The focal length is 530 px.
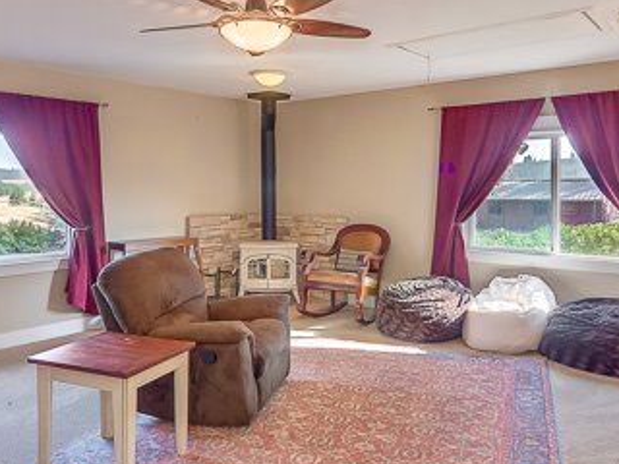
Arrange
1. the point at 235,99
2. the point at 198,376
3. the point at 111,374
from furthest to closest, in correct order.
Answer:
the point at 235,99 > the point at 198,376 > the point at 111,374

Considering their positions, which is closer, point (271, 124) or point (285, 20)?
point (285, 20)

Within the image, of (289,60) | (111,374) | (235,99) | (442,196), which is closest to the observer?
(111,374)

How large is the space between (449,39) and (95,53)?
2.62m

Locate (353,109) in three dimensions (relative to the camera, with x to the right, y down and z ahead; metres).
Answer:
(0.49, -1.35, 5.68)

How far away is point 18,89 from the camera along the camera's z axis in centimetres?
439

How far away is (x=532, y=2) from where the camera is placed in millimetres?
2844

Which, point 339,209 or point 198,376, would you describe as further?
point 339,209

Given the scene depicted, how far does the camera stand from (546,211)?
15.7 ft

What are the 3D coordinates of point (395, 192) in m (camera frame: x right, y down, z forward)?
(0.91, -0.43, 5.47)

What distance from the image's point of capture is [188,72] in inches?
183

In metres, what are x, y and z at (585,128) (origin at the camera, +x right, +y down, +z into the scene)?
(2.30, -0.87, 4.26)

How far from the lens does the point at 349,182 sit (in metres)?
5.79

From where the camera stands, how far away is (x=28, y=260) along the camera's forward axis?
460cm

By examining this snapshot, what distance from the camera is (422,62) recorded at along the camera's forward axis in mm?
4238

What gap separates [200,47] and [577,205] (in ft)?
11.4

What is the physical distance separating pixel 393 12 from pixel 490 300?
2.52 metres

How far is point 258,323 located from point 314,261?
225 cm

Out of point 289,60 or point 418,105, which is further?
point 418,105

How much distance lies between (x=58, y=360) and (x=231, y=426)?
3.22 feet

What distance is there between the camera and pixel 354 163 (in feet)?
18.8

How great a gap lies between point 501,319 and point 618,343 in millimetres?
804

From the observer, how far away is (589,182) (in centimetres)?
454
